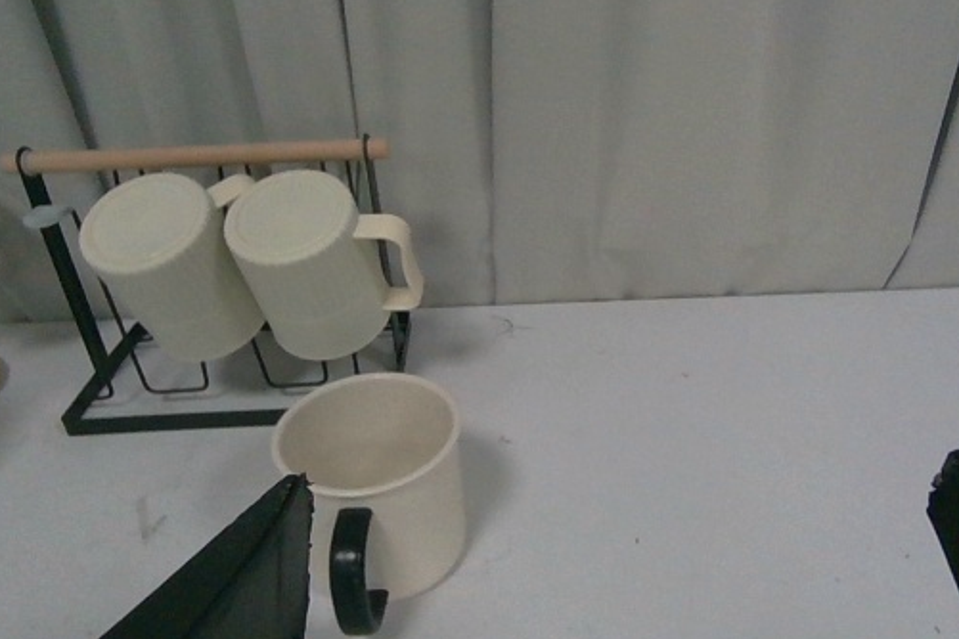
Prompt: Give me the side offset to the cup @ column 368, row 437, measured from the fingertips. A rough figure will do.
Response: left 102mm

Prompt: how far till the fingertips are even with the cup @ column 368, row 437
A rough figure will do.
Response: around 267mm

